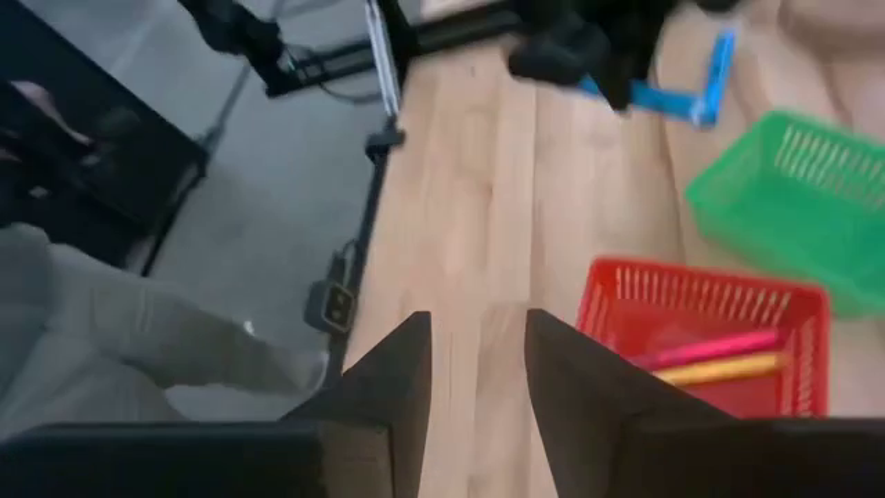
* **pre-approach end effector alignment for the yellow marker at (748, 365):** Right: 21.3 cm; down: 13.4 cm
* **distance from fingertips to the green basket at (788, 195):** 40.6 cm
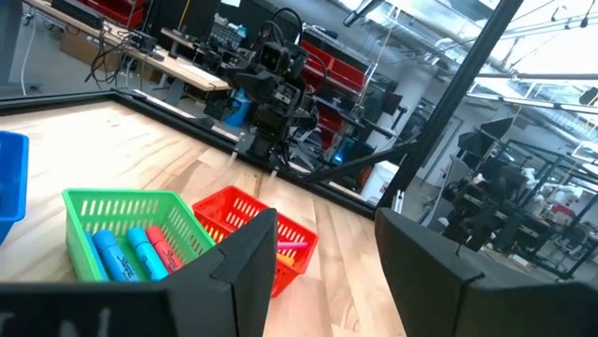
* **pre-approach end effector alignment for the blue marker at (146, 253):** Left: 16.8 cm; down: 12.7 cm
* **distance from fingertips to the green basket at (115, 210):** 29.2 cm
